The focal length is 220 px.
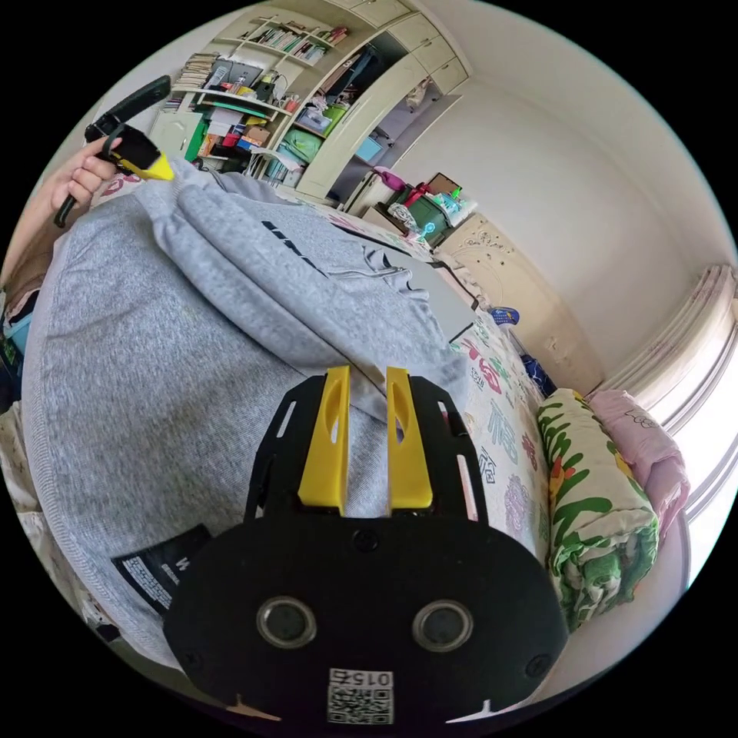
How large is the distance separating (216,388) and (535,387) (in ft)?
7.758

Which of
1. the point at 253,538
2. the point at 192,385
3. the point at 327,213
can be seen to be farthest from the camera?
the point at 327,213

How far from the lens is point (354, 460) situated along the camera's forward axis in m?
0.251

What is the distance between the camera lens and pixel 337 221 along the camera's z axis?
912mm

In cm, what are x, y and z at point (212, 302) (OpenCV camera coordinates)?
(-18.3, -8.1, 21.1)

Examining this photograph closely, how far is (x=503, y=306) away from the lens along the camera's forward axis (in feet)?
7.374

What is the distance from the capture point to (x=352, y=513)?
0.669ft

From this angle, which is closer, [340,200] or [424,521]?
[424,521]

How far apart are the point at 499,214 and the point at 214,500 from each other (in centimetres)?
336.1

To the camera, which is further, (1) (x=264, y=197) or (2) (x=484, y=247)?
(2) (x=484, y=247)

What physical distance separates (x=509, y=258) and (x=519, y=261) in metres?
0.131

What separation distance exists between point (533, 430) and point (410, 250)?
151.3 centimetres

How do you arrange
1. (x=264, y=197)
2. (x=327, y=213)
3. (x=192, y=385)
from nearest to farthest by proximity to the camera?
(x=192, y=385) → (x=264, y=197) → (x=327, y=213)

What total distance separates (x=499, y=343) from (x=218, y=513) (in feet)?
6.016

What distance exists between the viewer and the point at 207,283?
197mm

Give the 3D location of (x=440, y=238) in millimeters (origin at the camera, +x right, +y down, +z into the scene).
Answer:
(965, -1737, 2440)

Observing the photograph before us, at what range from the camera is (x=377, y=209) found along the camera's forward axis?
212.8 cm

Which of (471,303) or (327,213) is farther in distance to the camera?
(471,303)

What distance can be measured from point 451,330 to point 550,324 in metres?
2.284

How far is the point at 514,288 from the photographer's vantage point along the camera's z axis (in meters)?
2.141

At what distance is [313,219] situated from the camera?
639mm

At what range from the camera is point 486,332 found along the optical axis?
1.419 m

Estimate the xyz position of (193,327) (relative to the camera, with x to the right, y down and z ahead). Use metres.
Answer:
(-0.201, -0.051, 0.201)
